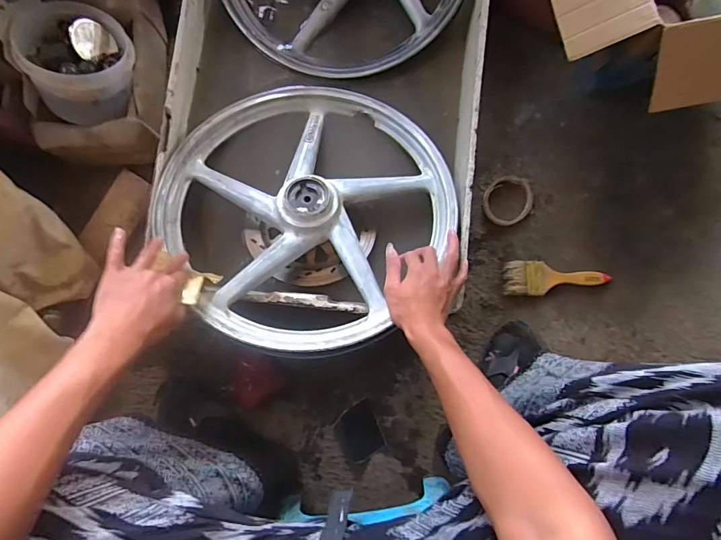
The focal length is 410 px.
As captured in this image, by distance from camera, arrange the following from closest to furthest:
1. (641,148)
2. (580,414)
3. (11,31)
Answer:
(580,414)
(11,31)
(641,148)

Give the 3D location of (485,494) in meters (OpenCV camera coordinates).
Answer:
(0.106, 0.190, 0.345)

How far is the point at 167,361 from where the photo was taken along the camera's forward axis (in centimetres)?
71.2

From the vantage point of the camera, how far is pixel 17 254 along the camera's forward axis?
0.601m

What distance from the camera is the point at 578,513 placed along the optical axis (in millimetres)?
289

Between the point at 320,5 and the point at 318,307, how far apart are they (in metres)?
0.512

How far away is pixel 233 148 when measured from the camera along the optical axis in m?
0.675

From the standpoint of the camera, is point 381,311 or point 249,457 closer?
point 381,311

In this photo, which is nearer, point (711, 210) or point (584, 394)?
point (584, 394)

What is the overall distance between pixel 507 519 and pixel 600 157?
652 mm

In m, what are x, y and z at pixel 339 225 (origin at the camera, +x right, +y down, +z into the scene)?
(-0.030, -0.066, 0.606)

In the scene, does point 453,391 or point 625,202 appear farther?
point 625,202

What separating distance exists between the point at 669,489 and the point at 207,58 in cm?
83.4

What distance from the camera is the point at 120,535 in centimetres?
37.6

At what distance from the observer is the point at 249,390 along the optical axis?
683 mm

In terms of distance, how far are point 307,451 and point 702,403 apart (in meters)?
0.557

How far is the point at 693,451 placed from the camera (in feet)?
0.918

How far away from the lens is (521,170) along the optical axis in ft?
2.376

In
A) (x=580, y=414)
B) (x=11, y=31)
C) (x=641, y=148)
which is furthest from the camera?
(x=641, y=148)

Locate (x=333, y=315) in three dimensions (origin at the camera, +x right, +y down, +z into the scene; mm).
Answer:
(-40, 67, 602)

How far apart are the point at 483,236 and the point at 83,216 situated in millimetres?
705

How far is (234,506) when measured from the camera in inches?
21.33

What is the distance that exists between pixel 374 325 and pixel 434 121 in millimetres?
460
